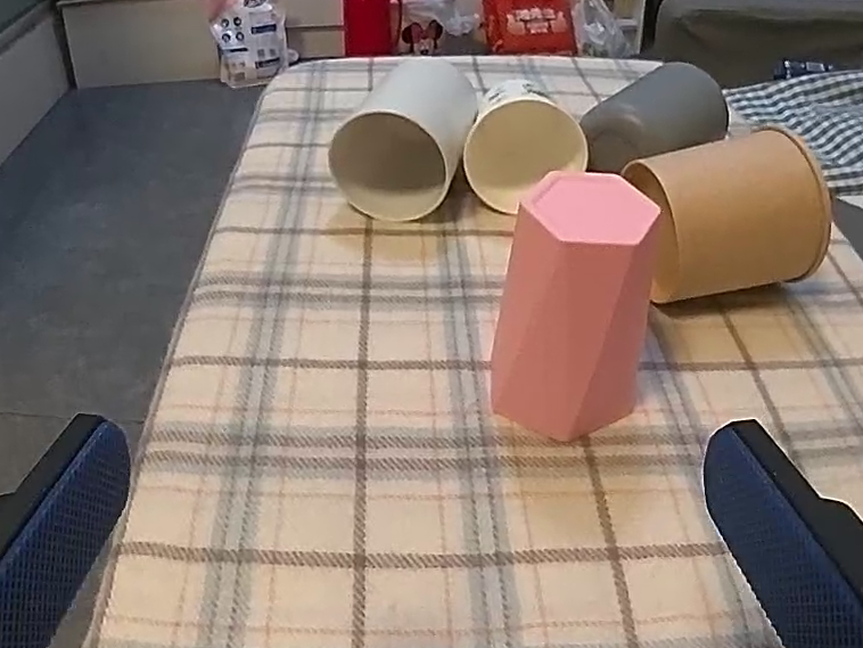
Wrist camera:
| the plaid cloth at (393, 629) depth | 20.7 centimeters |
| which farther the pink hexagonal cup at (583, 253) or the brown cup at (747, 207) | The brown cup |
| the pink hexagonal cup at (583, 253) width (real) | 5.6 centimeters |
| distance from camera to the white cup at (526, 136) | 40.0 centimeters |
